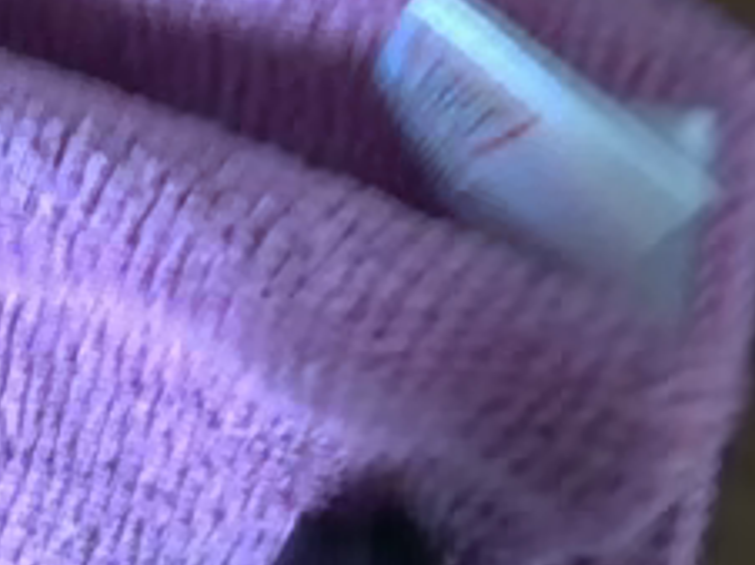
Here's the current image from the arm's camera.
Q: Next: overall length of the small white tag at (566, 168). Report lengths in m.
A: From one end to the other, the small white tag at (566, 168) is roughly 0.027 metres.
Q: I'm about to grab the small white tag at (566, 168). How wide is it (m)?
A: From the image, the width of the small white tag at (566, 168) is estimated at 0.013 metres.
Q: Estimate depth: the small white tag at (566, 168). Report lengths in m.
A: Seen from the camera, the small white tag at (566, 168) lies at a depth of 0.081 metres.
